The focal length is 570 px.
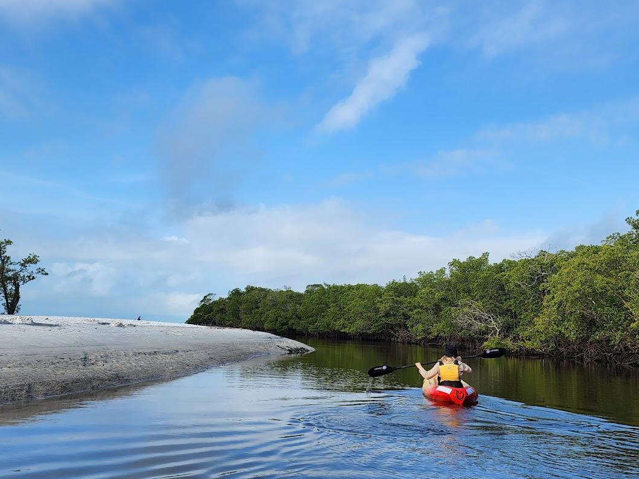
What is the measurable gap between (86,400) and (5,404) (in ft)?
6.32

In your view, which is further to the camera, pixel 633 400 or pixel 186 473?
pixel 633 400

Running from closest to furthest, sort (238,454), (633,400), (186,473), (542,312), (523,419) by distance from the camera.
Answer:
(186,473) → (238,454) → (523,419) → (633,400) → (542,312)

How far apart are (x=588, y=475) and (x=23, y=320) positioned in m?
32.9

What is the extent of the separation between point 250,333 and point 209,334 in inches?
495

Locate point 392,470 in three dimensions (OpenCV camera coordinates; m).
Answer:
(1.08, 3.44, 8.99)

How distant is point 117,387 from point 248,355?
21.3 metres

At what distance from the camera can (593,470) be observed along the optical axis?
390 inches

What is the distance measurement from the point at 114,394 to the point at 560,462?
11195mm

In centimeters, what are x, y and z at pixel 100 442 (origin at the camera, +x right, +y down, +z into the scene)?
(-350, 319, 934)

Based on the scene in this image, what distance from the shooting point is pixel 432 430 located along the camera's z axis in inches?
529

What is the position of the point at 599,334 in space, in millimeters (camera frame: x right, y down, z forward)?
(21870, 7264, 46569)

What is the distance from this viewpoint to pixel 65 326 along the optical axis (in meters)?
31.5

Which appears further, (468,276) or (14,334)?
(468,276)

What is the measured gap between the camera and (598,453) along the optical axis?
11539mm

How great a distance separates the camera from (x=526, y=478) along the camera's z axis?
9.06 meters

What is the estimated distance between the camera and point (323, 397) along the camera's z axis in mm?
18460

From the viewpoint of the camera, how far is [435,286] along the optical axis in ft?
256

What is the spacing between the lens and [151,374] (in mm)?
21232

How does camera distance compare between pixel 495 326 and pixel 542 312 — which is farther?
pixel 495 326

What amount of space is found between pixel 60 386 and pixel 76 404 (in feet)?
7.74

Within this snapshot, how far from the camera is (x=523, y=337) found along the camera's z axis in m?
56.6

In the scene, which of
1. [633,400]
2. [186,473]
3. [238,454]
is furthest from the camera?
[633,400]
